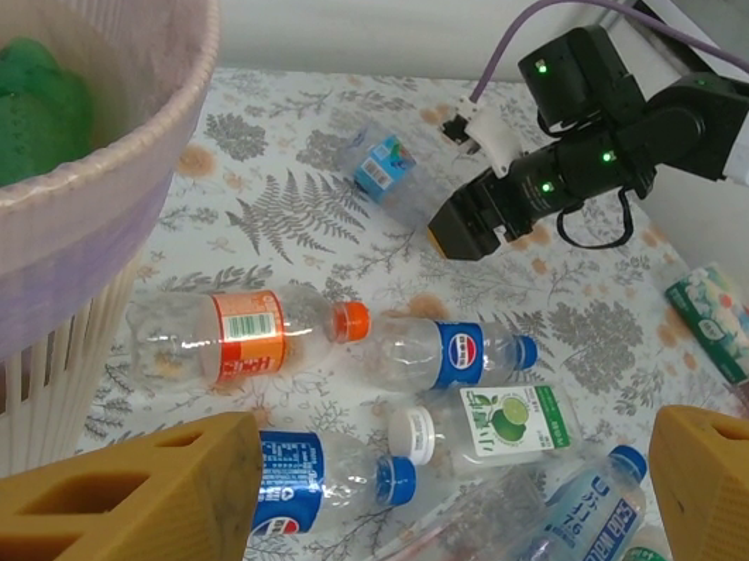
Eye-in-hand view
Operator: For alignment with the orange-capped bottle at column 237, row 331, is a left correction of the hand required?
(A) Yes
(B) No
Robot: A
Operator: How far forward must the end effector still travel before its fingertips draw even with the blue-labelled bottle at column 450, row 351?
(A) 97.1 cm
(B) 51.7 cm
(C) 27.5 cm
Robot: C
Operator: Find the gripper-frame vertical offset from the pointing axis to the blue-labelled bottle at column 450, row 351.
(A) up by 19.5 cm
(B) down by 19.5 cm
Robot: B
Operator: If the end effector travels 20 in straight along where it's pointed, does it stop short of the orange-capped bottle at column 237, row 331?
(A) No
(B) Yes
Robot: A
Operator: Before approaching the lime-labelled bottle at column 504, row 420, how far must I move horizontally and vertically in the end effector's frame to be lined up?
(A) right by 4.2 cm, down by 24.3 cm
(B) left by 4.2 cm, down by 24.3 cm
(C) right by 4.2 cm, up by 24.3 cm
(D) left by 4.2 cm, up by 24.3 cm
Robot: A
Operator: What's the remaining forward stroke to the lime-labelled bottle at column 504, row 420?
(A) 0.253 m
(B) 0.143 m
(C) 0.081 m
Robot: A
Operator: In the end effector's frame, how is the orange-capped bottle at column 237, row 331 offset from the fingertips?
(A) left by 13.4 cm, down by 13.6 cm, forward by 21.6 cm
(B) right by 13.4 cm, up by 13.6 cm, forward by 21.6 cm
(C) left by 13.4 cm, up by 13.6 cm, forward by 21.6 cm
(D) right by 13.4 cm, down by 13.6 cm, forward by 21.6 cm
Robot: A
